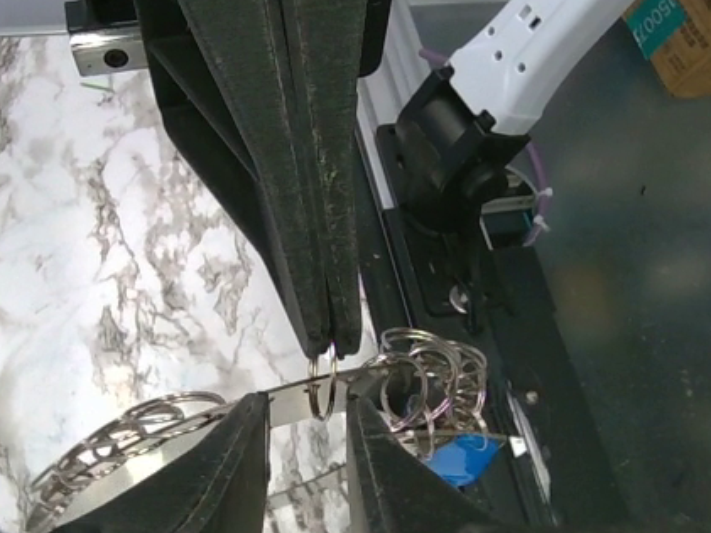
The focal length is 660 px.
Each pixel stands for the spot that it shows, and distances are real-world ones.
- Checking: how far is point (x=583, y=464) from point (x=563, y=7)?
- Approximately 33.1 cm
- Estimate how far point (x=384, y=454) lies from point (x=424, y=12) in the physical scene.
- Approximately 70.7 cm
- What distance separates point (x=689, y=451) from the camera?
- Approximately 53.4 cm
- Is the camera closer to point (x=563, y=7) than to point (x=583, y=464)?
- Yes
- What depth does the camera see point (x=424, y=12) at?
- Approximately 73.9 cm
